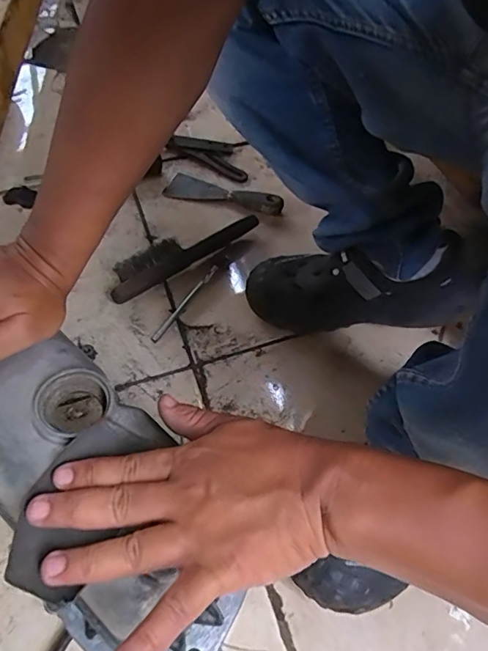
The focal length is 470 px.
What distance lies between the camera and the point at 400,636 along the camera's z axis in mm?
422

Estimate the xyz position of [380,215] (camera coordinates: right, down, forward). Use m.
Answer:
(0.132, -0.107, 0.455)

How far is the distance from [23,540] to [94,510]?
0.127ft

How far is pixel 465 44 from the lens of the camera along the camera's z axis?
1.139 ft

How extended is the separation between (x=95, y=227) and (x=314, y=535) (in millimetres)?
245

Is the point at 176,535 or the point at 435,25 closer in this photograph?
the point at 176,535

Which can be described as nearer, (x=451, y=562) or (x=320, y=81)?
(x=451, y=562)

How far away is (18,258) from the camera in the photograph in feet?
1.092

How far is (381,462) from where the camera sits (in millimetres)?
239

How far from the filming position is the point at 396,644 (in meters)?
0.419

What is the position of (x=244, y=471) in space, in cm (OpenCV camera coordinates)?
(0.0, 7.8, 25.1)

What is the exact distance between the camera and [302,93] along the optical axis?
0.437 meters

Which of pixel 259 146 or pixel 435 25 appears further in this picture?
pixel 259 146

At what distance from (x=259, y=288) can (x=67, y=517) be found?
0.383 metres

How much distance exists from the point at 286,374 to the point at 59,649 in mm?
347

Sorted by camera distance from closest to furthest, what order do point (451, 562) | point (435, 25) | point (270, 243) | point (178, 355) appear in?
point (451, 562), point (435, 25), point (178, 355), point (270, 243)

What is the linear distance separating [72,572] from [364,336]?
445 millimetres

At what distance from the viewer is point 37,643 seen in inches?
16.18

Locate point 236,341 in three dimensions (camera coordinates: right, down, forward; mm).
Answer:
(-10, 20, 596)

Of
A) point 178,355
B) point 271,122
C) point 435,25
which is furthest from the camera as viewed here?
point 178,355

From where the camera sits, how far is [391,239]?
18.15 inches

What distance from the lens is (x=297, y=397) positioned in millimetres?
555

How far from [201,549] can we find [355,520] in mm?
78
